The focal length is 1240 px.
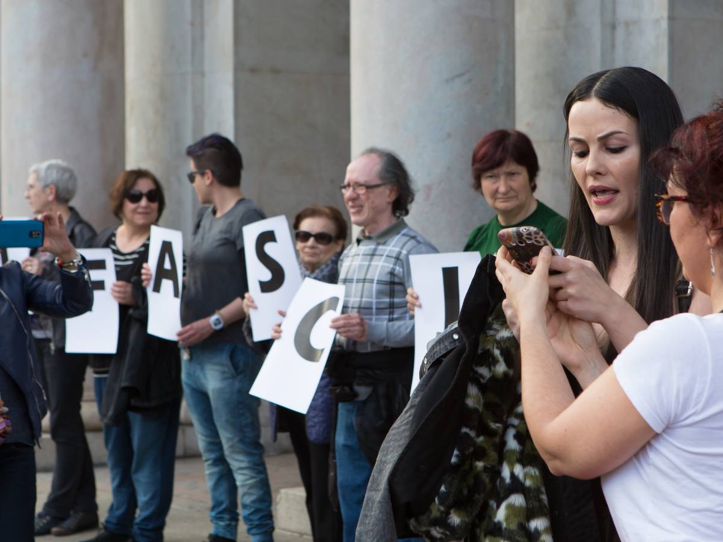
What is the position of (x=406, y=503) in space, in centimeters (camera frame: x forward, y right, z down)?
(267, 10, 50)

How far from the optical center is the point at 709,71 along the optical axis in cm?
682

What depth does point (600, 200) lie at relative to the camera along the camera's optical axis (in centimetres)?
293

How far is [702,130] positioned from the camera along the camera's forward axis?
7.48 feet

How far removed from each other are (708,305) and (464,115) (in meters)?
3.88

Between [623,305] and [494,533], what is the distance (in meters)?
0.58

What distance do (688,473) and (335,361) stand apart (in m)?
3.90

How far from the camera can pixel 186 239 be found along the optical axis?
35.5ft

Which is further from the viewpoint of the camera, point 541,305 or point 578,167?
point 578,167

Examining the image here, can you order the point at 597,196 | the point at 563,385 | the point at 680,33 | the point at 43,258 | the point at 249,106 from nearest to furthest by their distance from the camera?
the point at 563,385
the point at 597,196
the point at 680,33
the point at 43,258
the point at 249,106

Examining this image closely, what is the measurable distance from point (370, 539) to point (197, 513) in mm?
5774

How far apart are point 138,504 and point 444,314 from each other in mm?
2987

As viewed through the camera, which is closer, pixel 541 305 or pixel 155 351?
pixel 541 305

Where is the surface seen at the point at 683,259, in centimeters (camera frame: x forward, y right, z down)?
(234, 61, -2)

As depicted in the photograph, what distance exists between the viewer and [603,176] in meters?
2.91

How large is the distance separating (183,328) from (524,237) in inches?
189

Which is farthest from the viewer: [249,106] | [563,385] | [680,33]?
[249,106]

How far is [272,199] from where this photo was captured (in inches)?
399

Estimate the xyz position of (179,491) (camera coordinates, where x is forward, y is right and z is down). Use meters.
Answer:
(9.00, -1.32, 1.60)

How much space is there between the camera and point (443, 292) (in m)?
5.40

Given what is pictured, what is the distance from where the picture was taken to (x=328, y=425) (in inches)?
244

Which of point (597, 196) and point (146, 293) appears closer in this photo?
point (597, 196)

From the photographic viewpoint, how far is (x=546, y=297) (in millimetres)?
2483
